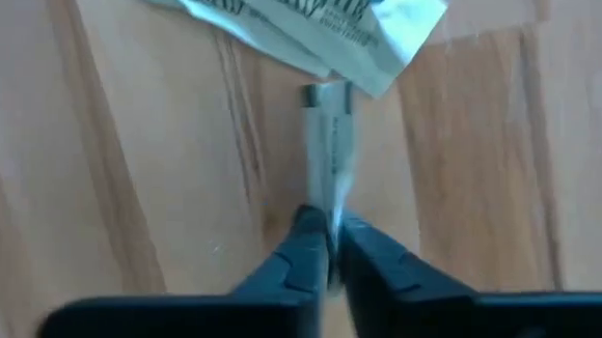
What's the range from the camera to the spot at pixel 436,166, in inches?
3.8 in.

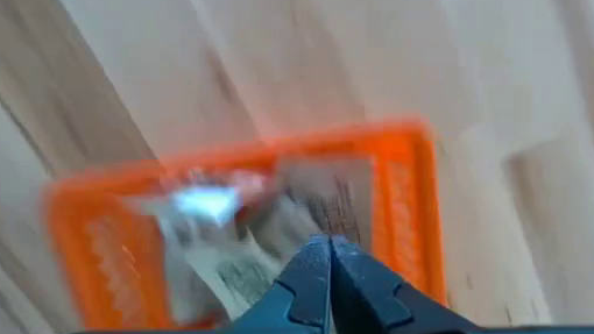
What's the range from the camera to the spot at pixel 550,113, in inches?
6.7 in.

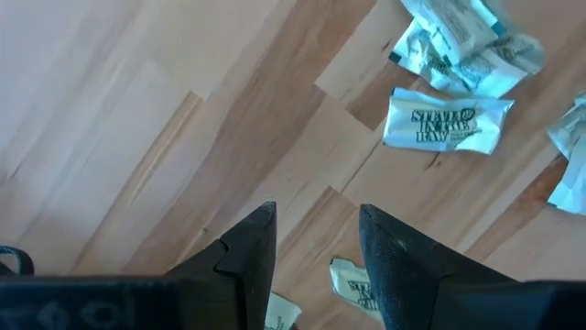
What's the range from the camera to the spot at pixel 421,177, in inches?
6.7 in.

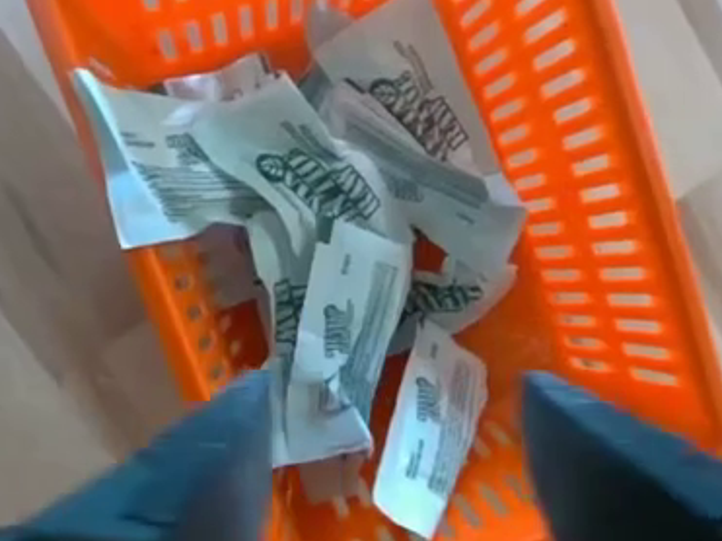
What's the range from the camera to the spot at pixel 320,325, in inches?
6.1 in.

